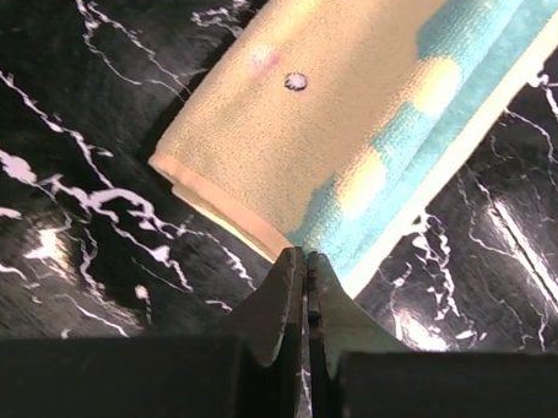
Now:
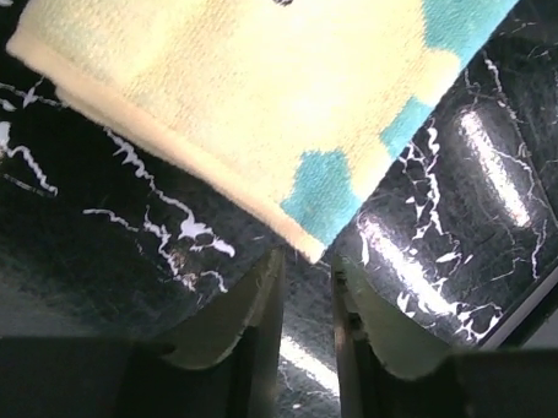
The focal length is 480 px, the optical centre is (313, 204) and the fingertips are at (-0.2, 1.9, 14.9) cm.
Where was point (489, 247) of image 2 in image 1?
[500, 326]
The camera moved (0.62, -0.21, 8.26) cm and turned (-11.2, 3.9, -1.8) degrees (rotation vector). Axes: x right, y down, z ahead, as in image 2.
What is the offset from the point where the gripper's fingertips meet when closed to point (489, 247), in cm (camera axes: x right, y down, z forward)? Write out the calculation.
Match in image 1: (500, 326)
Lens distortion: small
Corrected for the turn = (500, 326) rotated by (11.2, -3.9, 1.8) degrees = (456, 233)
Disparity in x = 456 − 489 = -33 px
Pixels from centre = 456 − 313 = 143 px
Depth = (focal length × move right − pixels from centre × move ahead) ÷ disparity = (480 × 0.62 − 143 × 8.26) ÷ (-33) = (297.6 − 1181.18) ÷ (-33) = -883.58 ÷ (-33) = 26.8 cm
Right of the camera = (x − centre x) × depth ÷ focal length = (489 − 313) × 26.8 ÷ 480 = 9.8 cm
Down from the camera = (y − centre y) × depth ÷ focal length = (247 − 204) × 26.8 ÷ 480 = 2.4 cm
Offset = (right, down, depth) − fingertips = (9.8, 2.4, 26.8) − (-0.2, 1.9, 14.9) = (10.0, 0.5, 11.9) cm
If I closed now, would that point be between the fingertips? no
